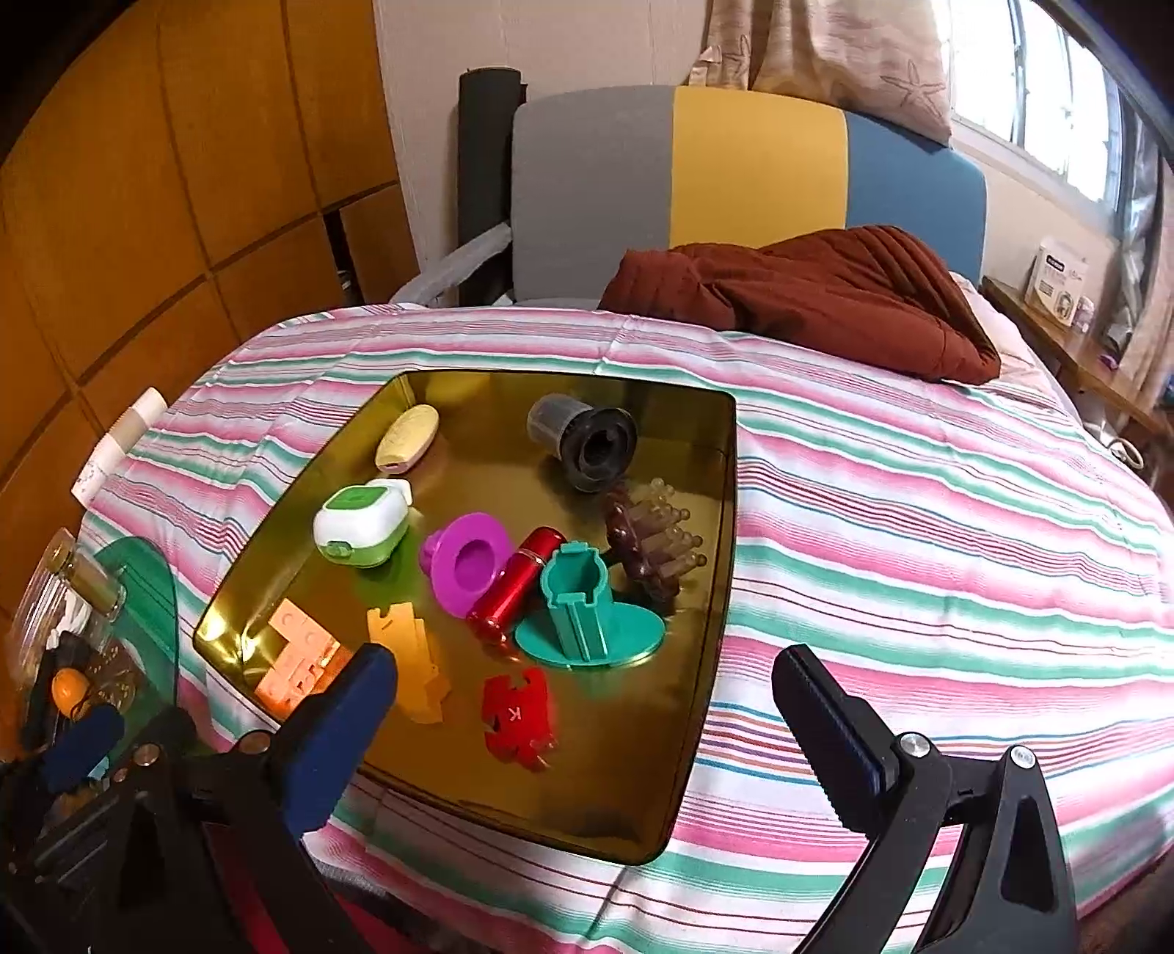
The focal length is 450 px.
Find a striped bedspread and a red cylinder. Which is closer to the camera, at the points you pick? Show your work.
Striped bedspread: at (916, 529), depth ≈ 26.2 cm
Red cylinder: at (513, 587), depth ≈ 22.6 cm
Compare the depths: 22.6 < 26.2
Closer: red cylinder
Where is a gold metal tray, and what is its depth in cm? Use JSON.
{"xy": [630, 792], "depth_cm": 17.4}
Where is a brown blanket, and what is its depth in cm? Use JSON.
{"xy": [807, 293], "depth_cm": 40.5}
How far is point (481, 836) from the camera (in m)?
0.161
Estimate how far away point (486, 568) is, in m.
0.237
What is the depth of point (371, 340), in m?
0.509
